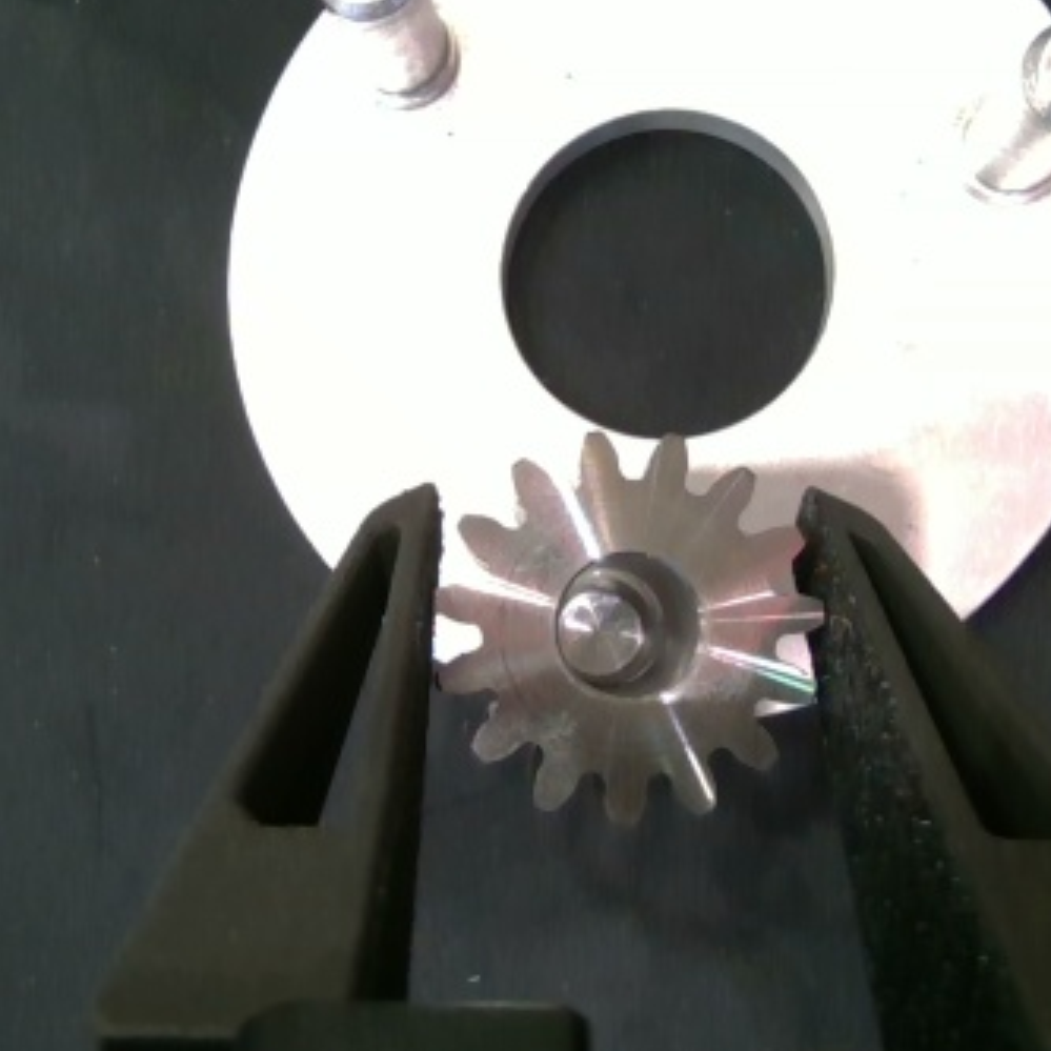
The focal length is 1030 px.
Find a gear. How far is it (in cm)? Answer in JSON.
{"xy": [639, 613], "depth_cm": 11.3}
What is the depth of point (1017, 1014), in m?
0.07
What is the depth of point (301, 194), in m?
0.16
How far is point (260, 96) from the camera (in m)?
0.17
